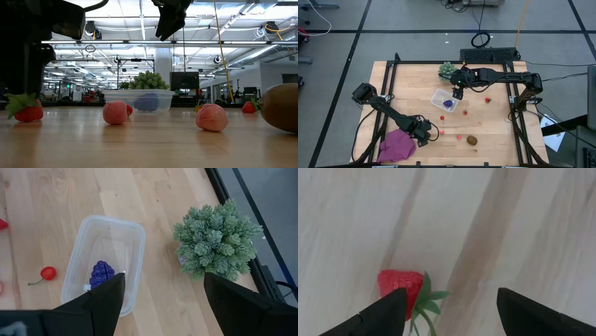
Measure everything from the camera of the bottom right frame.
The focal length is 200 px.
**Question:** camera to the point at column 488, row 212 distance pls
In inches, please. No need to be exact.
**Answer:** About 6 in.

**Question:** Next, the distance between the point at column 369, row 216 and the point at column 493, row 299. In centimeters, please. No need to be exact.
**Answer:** roughly 10 cm

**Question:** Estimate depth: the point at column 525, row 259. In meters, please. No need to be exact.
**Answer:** I'd say 0.15 m.

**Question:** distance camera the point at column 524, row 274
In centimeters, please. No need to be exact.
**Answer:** It's about 15 cm away.

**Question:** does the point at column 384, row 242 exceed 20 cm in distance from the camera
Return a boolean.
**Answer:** False

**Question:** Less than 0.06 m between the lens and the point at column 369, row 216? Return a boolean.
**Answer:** False

